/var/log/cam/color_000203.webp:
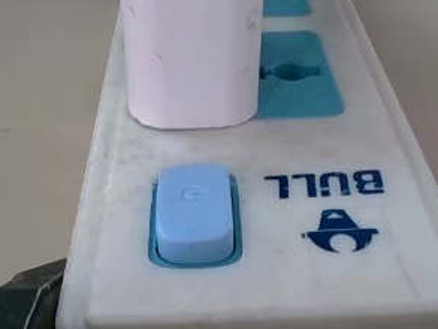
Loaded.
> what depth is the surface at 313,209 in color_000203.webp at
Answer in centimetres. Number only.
8.6
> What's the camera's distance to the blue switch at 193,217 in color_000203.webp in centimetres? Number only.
7.9
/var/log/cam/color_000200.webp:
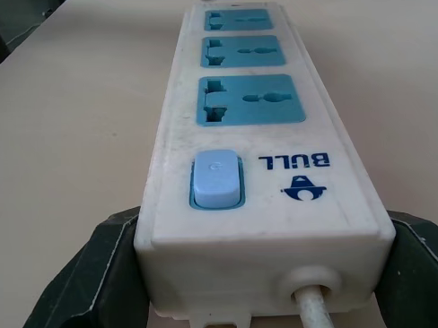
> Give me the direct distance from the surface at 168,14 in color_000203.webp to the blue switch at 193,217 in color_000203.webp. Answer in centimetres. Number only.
3.4
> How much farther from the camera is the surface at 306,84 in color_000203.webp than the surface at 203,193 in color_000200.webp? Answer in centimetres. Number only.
3.5
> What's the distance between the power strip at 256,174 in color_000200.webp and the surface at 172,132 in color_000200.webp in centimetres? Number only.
3.0
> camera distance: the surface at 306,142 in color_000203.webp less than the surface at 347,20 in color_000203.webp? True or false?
true
